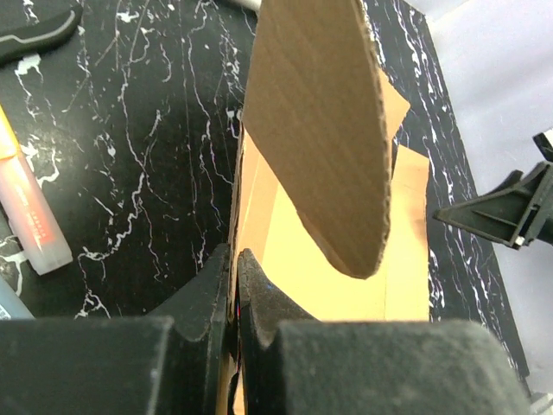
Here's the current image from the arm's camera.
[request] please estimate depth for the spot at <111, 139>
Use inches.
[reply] Estimated at 10.8 inches.
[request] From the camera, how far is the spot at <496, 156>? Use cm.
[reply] It's 72.8 centimetres away.
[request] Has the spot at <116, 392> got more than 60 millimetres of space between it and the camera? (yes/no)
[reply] No
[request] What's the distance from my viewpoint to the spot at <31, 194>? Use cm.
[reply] 21.6 centimetres or so.
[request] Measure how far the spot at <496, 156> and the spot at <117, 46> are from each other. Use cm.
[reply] Looks like 68.8 centimetres.
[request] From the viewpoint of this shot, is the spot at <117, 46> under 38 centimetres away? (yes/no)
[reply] Yes
